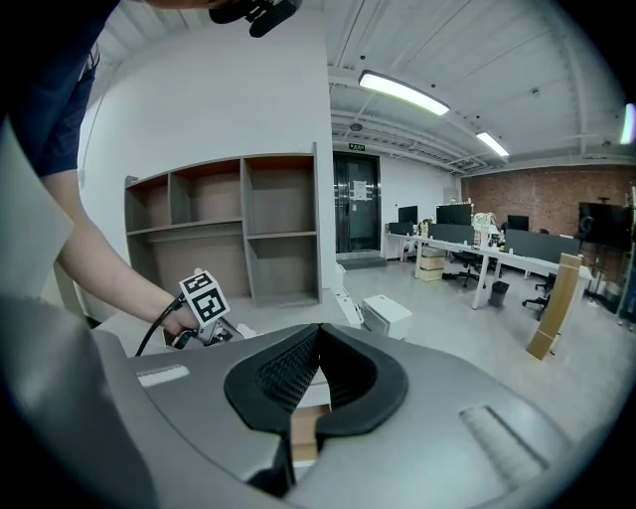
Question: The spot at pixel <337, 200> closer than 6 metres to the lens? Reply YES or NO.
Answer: YES

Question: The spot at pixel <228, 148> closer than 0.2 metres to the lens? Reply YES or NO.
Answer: NO

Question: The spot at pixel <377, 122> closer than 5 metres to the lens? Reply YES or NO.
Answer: YES

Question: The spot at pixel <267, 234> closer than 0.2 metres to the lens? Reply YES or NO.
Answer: NO

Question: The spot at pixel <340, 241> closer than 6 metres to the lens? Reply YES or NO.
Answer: YES

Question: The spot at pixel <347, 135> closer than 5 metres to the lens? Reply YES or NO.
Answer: YES

